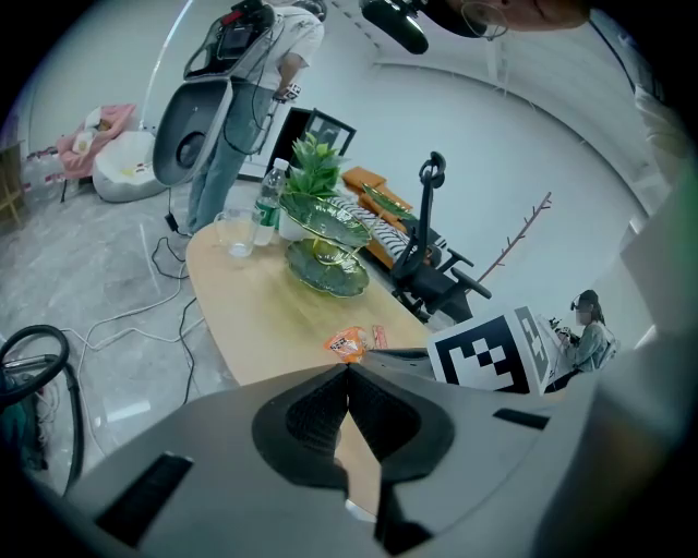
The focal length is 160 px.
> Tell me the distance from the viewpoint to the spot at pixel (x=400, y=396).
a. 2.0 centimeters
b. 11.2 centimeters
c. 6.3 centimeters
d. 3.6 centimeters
c
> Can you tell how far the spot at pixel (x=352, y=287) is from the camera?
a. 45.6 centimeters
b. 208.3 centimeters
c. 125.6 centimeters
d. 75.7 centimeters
a
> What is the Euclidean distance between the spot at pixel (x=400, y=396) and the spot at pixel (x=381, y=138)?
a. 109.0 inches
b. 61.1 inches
a
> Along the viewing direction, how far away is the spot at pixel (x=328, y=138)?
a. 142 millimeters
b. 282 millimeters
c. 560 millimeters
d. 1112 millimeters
d
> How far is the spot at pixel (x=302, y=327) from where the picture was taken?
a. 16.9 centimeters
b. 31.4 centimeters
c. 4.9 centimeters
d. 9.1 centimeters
b
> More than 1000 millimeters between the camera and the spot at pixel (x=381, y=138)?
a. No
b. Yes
b
